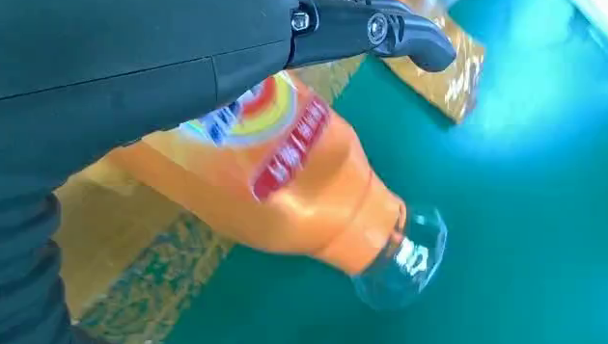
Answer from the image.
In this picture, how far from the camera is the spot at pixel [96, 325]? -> Around 16.8 cm.
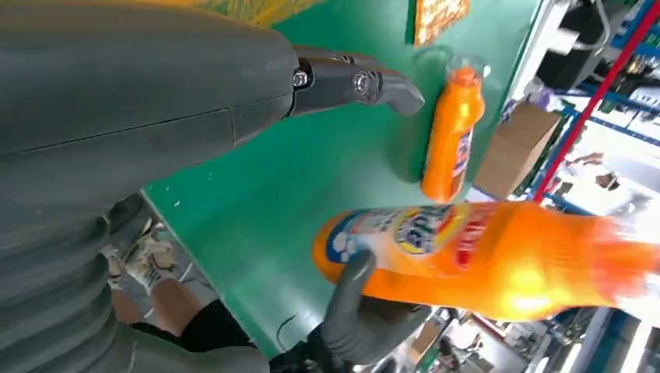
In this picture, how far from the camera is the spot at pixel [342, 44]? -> Around 30.6 cm.
